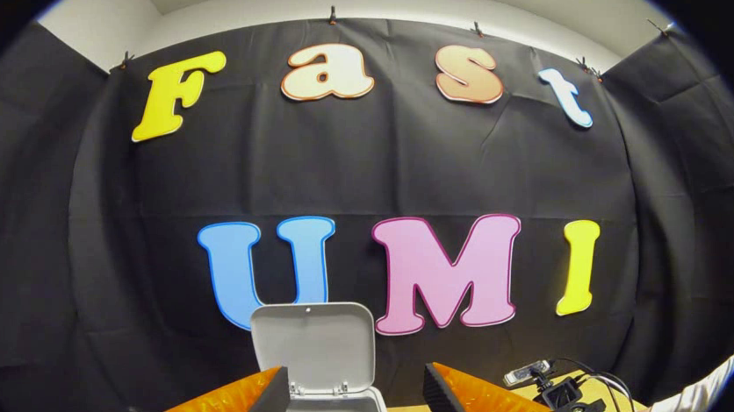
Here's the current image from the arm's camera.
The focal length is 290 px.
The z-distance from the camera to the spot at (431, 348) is 59.5 cm.
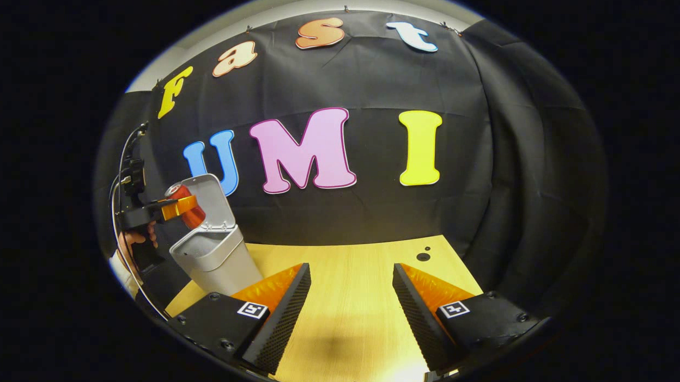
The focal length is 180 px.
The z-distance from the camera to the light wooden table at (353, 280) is 49.9 cm.
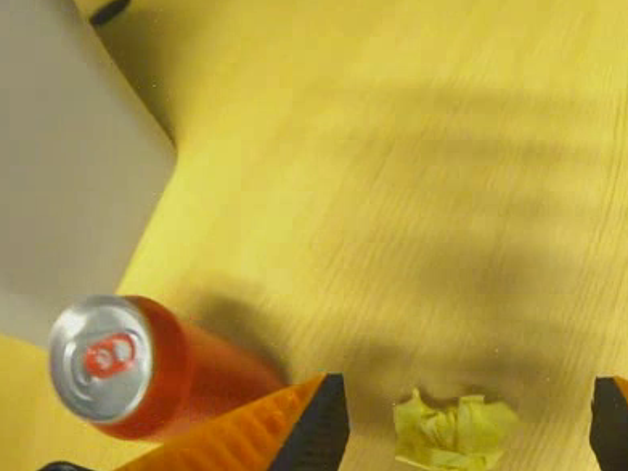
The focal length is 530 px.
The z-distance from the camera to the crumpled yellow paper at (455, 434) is 20.3 cm.
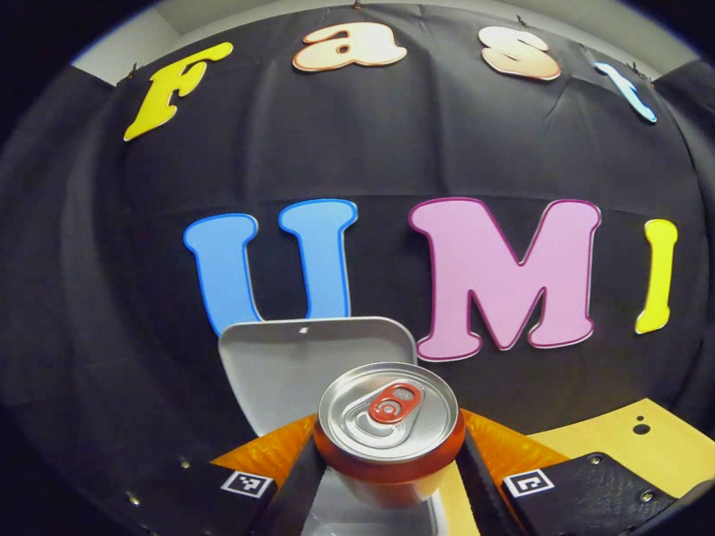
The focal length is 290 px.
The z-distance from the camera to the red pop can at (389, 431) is 9.3 cm.
